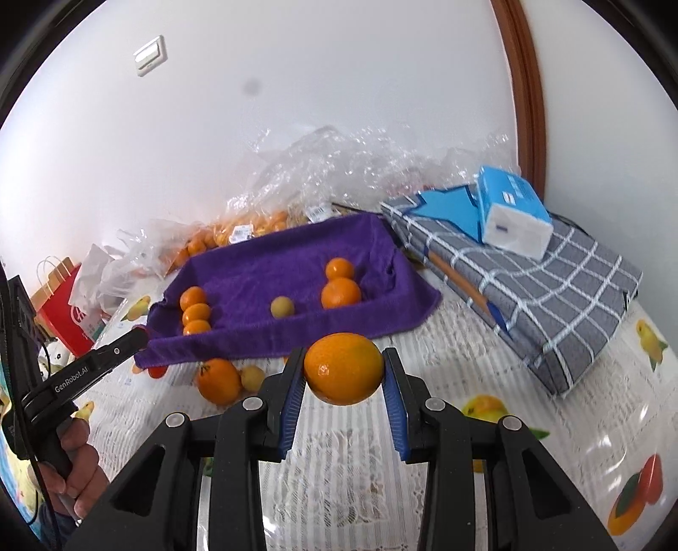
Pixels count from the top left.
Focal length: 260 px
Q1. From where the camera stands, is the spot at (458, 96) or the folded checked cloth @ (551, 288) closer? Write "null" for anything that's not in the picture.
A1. The folded checked cloth @ (551, 288)

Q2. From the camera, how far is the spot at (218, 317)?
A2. 309 millimeters

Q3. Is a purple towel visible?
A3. Yes

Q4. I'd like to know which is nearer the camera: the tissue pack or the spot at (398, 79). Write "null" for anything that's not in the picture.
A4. The tissue pack

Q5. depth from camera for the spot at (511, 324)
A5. 186 millimeters

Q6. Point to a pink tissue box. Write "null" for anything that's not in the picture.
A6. null

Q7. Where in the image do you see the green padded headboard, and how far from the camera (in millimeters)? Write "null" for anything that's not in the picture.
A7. null

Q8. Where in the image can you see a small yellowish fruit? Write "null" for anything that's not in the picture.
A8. (253, 377)

